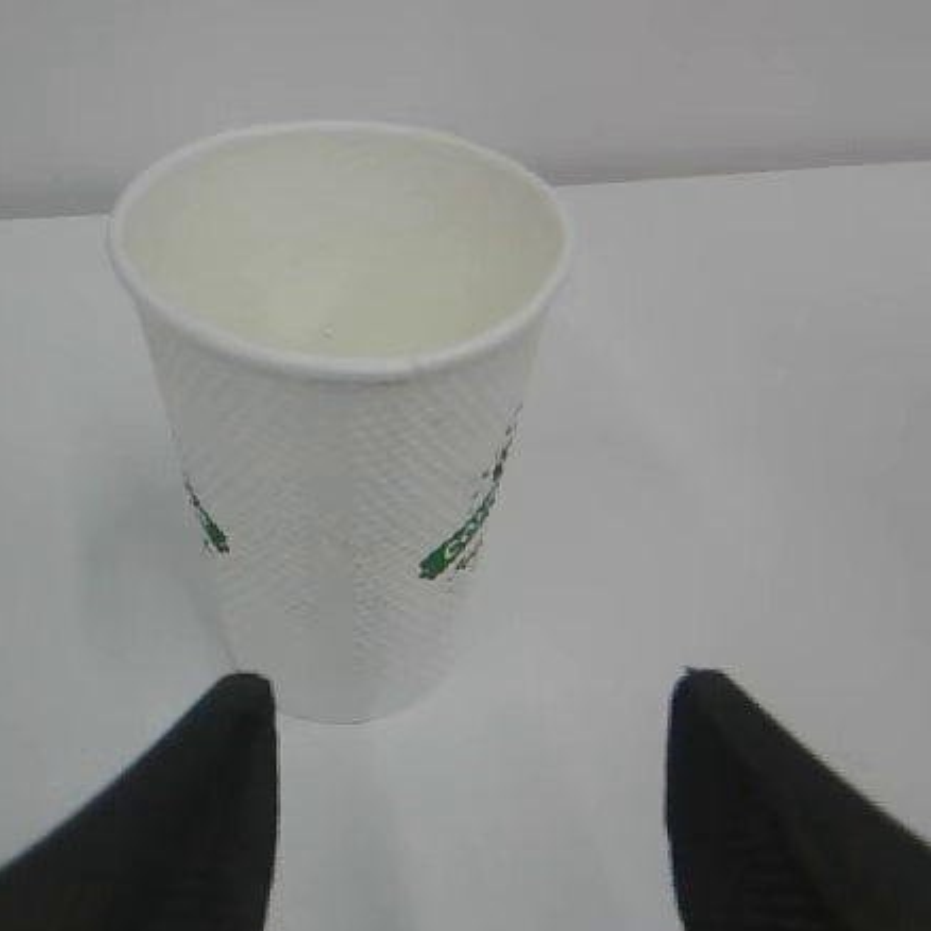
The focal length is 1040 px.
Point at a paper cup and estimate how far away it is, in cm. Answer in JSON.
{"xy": [339, 404], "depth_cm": 16.4}
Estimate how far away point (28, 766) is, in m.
0.23
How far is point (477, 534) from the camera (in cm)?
22.4
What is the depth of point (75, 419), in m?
0.32
